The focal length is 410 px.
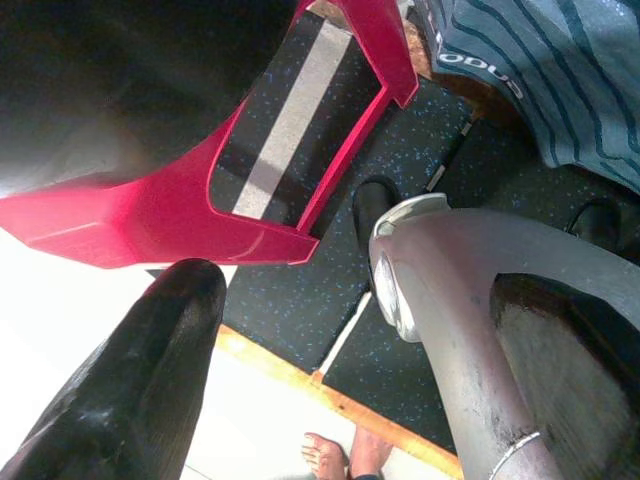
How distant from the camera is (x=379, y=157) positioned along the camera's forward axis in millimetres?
611

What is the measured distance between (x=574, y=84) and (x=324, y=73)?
339 mm

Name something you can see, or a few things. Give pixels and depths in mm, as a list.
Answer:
- red plastic stool (201, 200): 240 mm

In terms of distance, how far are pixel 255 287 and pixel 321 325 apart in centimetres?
12.5

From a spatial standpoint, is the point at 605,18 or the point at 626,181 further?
the point at 626,181

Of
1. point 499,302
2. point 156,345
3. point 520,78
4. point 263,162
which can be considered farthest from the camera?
point 263,162

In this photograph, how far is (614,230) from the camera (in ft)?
1.841

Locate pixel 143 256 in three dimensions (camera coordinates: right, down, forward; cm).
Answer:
(-9.5, 0.7, 21.5)

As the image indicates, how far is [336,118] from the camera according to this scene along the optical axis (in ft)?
1.958

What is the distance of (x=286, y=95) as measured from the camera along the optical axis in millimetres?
604

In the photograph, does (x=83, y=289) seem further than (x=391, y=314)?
Yes

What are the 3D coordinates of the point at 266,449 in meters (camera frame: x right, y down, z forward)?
(-0.105, 0.395, 0.773)

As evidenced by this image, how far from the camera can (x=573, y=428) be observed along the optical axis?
0.073 m

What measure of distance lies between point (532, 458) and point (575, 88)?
1.216 ft

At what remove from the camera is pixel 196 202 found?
0.778 feet

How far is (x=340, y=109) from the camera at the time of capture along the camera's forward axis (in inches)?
23.40

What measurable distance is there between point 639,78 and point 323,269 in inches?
17.83

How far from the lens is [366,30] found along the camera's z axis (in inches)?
12.53
